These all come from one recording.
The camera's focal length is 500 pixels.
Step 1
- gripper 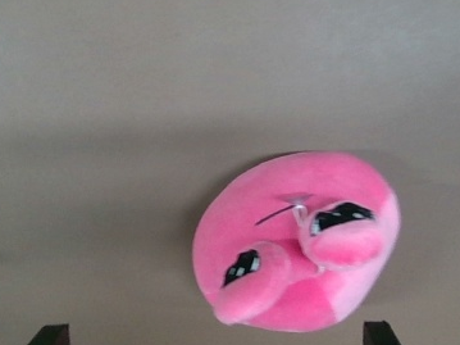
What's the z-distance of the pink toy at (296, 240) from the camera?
Its depth is about 36.5 cm.
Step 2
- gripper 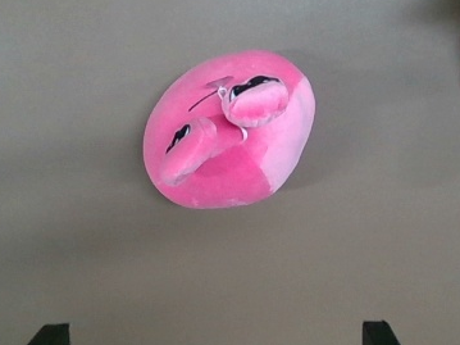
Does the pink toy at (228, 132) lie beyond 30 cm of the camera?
yes
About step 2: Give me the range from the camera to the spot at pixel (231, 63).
Maybe 51.1 cm.
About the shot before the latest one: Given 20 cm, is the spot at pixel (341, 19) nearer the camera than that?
no
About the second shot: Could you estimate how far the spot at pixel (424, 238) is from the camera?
It's about 60.9 cm away.
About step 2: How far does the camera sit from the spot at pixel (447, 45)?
It's about 55.1 cm away.
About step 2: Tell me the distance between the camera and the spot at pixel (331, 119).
I'd say 57.7 cm.
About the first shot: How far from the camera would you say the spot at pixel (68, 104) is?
It's 51.5 cm away.
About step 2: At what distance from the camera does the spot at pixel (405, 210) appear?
Its depth is about 60.1 cm.
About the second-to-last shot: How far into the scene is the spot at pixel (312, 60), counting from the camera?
It's 47.7 cm away.
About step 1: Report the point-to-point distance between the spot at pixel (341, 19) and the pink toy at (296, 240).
It comes to 22.9 cm.
